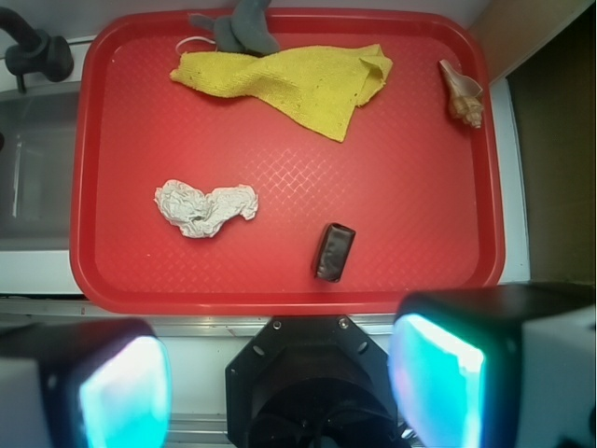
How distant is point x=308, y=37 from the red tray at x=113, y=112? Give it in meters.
Approx. 0.213 meters.
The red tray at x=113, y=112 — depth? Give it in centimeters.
Approx. 30.0 centimeters.
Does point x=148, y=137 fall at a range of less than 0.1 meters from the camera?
No.
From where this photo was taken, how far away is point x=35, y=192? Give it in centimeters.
Approx. 30.1 centimeters.
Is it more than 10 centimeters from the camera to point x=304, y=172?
Yes.
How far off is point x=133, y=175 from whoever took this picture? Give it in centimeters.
Approx. 29.5 centimeters.
